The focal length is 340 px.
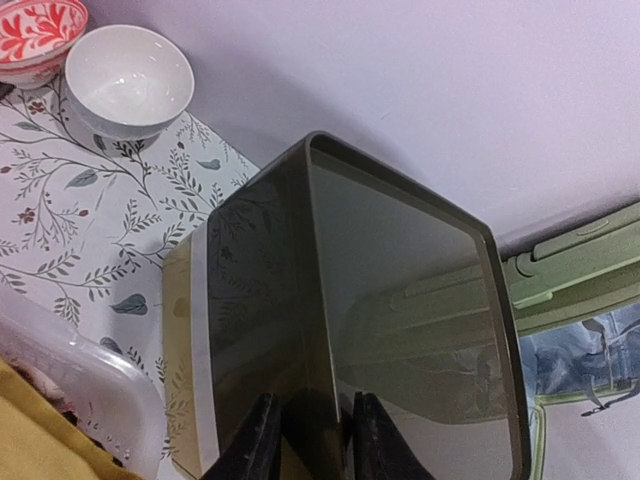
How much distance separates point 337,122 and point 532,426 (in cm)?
66.7

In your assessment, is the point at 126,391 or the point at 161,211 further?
the point at 161,211

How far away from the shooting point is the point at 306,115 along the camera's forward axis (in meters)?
0.32

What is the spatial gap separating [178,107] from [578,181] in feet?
1.32

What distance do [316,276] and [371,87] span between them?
23.7cm

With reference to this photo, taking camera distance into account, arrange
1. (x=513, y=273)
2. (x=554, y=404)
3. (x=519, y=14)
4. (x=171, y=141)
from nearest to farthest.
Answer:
1. (x=519, y=14)
2. (x=171, y=141)
3. (x=513, y=273)
4. (x=554, y=404)

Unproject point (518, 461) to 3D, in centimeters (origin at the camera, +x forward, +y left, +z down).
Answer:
(17.4, -14.2, 15.9)

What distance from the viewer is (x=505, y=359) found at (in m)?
0.18

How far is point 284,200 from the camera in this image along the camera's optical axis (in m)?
0.11

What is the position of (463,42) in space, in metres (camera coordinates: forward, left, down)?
(0.222, -0.115, -0.152)

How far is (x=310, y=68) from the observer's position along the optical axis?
10.83 inches

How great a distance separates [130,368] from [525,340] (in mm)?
642

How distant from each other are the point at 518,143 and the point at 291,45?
22.7cm

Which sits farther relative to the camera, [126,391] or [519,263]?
[519,263]

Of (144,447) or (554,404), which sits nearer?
(144,447)

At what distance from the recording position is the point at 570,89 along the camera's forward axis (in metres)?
0.22

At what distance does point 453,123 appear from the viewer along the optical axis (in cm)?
28.4

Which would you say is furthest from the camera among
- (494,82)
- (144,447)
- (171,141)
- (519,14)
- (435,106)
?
(171,141)

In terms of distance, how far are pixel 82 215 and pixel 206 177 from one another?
0.438 ft

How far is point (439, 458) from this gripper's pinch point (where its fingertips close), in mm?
78

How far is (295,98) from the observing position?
30.4cm

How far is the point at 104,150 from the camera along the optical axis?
26.7cm

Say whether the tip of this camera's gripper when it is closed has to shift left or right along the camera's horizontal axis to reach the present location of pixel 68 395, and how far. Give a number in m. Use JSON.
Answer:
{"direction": "left", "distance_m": 0.161}

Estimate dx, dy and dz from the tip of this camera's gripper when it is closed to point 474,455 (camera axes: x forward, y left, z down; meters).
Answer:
(0.047, -0.082, 0.064)

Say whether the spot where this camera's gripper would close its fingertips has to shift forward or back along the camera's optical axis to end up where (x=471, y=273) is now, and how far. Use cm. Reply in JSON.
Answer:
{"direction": "forward", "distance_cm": 8.9}

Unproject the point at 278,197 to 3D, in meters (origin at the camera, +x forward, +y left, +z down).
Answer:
(0.111, 0.013, -0.012)

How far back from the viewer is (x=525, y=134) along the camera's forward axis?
0.878ft
